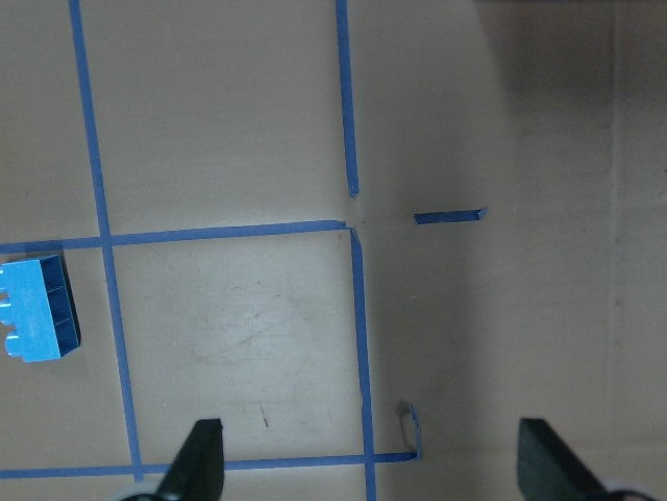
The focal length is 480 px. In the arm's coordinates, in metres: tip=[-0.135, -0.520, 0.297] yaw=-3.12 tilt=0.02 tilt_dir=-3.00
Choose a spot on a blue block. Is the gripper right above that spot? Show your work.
Blue block: pixel (38, 308)
Where the gripper would land: (344, 277)
Offset right in the picture ≈ -0.281 m
Offset up in the picture ≈ -0.018 m
Picture right, in the arm's axes = (cos(yaw), sin(yaw)) = (cos(-3.12), sin(-3.12)) = (-1.000, -0.022)
Picture up, in the arm's axes = (-sin(yaw), cos(yaw)) = (0.022, -1.000)
Move = offset right · picture right + offset up · picture up = -0.281 · (-1.000, -0.022) + (-0.018) · (0.022, -1.000) = (0.281, 0.024) m
Target = tip + move = (-0.135, -0.520) + (0.281, 0.024) = (0.146, -0.496) m
Distance to move = √(0.281² + 0.024²) = 0.282 m
Lined up (within 0.02 m)? 0.282 ≥ 0.02, so no
